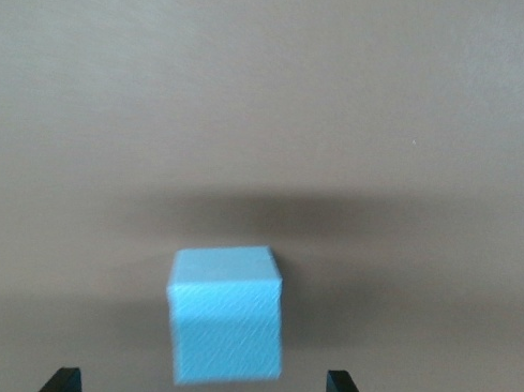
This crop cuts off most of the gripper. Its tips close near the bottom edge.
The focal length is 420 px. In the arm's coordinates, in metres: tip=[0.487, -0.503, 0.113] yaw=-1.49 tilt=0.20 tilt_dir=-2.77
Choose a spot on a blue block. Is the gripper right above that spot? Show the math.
Blue block: pixel (222, 290)
Going straight down, the gripper lands at: (205, 310)
Offset right in the picture ≈ 0.009 m
Offset up in the picture ≈ 0.010 m
Picture right, in the arm's axes = (cos(yaw), sin(yaw)) = (cos(-1.49), sin(-1.49)) = (0.081, -0.997)
Picture up, in the arm's axes = (-sin(yaw), cos(yaw)) = (0.997, 0.081)
Move = offset right * picture right + offset up * picture up = 0.009 * (0.081, -0.997) + 0.010 * (0.997, 0.081) = (0.011, -0.008) m
Goal = tip + move = (0.487, -0.503) + (0.011, -0.008) = (0.498, -0.511) m
Length of the move = sqrt(0.011^2 + (-0.008)^2) = 0.014 m
Lined up (within 0.02 m)? 0.014 < 0.02, so yes
